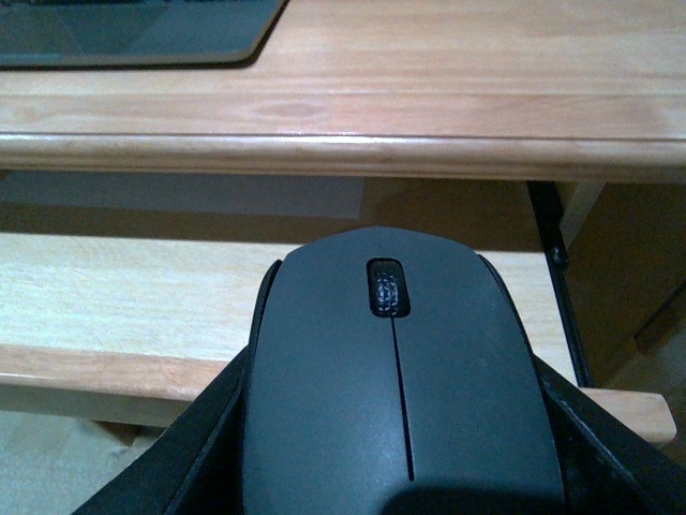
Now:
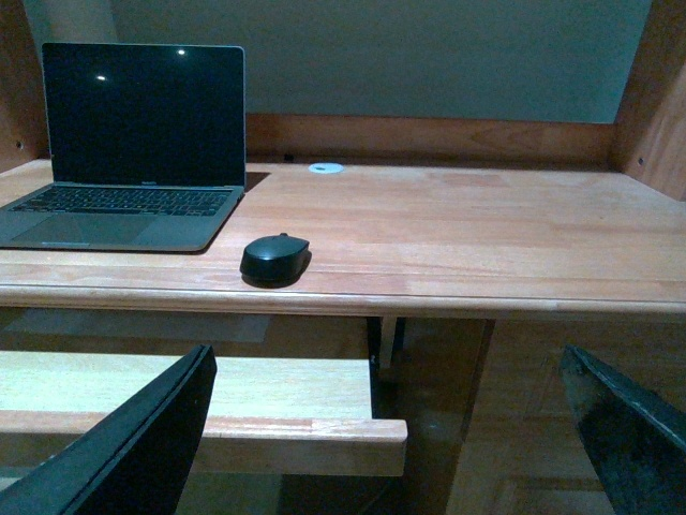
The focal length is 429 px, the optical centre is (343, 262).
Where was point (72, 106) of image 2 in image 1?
out of view
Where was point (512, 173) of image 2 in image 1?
out of view
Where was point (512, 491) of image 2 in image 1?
hidden
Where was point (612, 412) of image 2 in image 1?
on the gripper
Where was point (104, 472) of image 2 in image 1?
on the gripper
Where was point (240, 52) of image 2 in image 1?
out of view
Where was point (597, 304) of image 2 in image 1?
out of view
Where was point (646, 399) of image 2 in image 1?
on the gripper
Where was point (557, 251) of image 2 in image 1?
out of view
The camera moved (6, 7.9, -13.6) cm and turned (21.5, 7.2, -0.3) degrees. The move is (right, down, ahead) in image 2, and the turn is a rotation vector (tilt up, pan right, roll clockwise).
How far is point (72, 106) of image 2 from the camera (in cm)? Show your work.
Same point in image 1: out of view, so can't triangulate
Estimated depth ≈ 62.9 cm
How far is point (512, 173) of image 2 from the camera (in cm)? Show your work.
Same point in image 1: out of view, so can't triangulate
Estimated depth ≈ 76.2 cm
